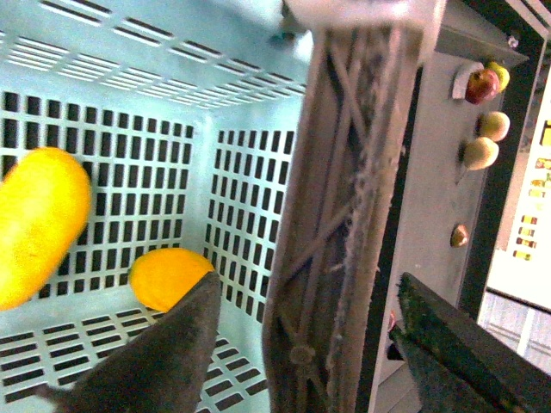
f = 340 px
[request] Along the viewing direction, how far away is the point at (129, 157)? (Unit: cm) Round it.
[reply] Around 32 cm.
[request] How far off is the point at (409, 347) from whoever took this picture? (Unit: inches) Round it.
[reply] Around 4 in.
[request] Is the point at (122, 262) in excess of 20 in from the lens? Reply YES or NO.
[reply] NO.
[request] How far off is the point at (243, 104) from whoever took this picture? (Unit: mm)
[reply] Around 316 mm.
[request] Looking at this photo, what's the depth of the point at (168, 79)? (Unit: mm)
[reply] Around 248 mm.
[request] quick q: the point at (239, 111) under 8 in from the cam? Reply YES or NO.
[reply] NO.
